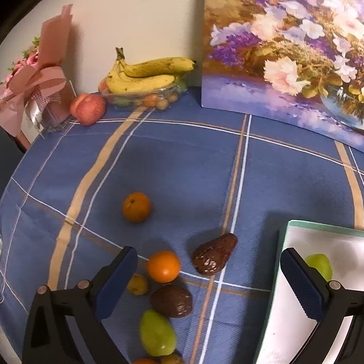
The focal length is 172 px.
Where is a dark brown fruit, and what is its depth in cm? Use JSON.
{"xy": [214, 257], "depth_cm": 16.0}
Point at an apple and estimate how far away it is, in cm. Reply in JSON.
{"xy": [87, 108], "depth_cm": 27.5}
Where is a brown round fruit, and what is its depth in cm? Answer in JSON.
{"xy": [172, 300], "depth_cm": 14.0}
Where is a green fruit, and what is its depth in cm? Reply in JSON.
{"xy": [157, 333], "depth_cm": 11.8}
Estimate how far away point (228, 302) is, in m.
0.160
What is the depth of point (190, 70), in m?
0.264
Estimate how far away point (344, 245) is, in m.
0.178
